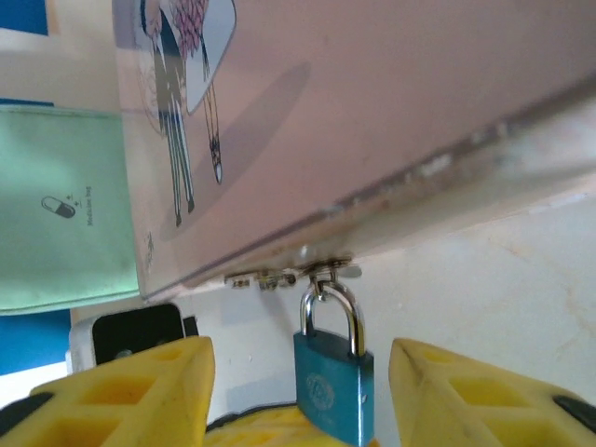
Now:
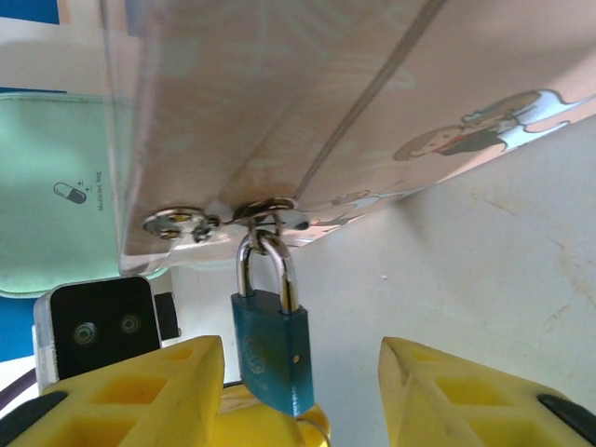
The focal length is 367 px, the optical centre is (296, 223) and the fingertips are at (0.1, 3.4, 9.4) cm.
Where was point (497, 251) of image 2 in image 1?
[511, 290]
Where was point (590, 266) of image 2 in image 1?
[593, 308]
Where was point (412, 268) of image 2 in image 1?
[428, 300]
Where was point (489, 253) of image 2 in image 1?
[503, 291]
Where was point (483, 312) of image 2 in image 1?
[497, 341]
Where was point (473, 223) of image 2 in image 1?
[489, 264]
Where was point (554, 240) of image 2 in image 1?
[562, 285]
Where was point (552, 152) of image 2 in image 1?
[562, 214]
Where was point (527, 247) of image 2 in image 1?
[538, 288]
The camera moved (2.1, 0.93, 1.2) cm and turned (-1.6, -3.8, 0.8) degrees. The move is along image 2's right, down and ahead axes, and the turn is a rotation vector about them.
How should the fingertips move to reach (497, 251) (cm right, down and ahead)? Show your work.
Same point in image 1: (511, 290)
Lens distortion: small
With the camera's turn undone = (511, 290) rotated by (1.6, 3.8, -0.8) degrees = (545, 279)
Shift in x = 545 - 497 = 48 px
Pixels from centre = 545 - 296 = 249 px
Depth = (focal length · move right - pixels from centre · move ahead) / shift = (367 · 2.1 - 249 · 1.2) / 48 = (770.7 - 298.8) / 48 = 471.9 / 48 = 9.8 cm
Right of the camera = (x - centre x) · depth / focal length = (497 - 296) · 9.8 / 367 = 5.4 cm
Down from the camera = (y - centre y) · depth / focal length = (251 - 223) · 9.8 / 367 = 0.7 cm
Offset = (right, down, depth) - fingertips = (5.4, 0.7, 9.8) - (0.1, 3.4, 9.4) = (5.3, -2.7, 0.4) cm
Between the fingers? no
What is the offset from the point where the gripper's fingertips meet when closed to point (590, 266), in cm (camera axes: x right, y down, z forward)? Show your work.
Same point in image 1: (593, 308)
Lens distortion: small
With the camera's turn undone = (593, 308) rotated by (1.6, 3.8, -0.8) degrees = (635, 297)
Shift in x = 635 - 590 = 45 px
Pixels from centre = 635 - 296 = 339 px
Depth = (focal length · move right - pixels from centre · move ahead) / shift = (367 · 2.1 - 339 · 1.2) / 45 = (770.7 - 406.8) / 45 = 363.9 / 45 = 8.1 cm
Right of the camera = (x - centre x) · depth / focal length = (590 - 296) · 8.1 / 367 = 6.5 cm
Down from the camera = (y - centre y) · depth / focal length = (266 - 223) · 8.1 / 367 = 0.9 cm
Offset = (right, down, depth) - fingertips = (6.5, 0.9, 8.1) - (0.1, 3.4, 9.4) = (6.4, -2.5, -1.3) cm
Between the fingers? no
